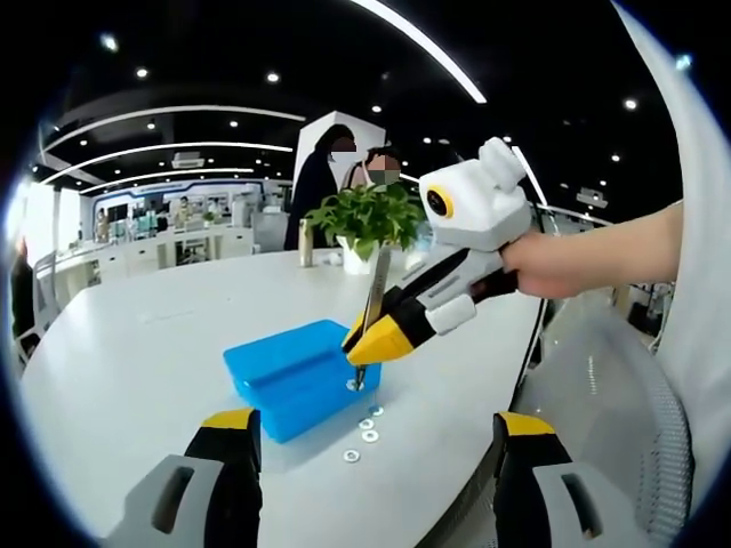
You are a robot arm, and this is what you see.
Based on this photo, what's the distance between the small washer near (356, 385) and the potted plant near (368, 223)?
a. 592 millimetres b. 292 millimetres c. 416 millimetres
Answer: a
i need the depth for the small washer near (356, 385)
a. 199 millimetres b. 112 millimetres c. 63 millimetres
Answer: a
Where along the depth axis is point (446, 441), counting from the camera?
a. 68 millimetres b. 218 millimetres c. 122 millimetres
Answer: b
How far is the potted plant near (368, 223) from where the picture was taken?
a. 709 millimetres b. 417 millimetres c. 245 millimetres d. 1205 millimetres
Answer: a
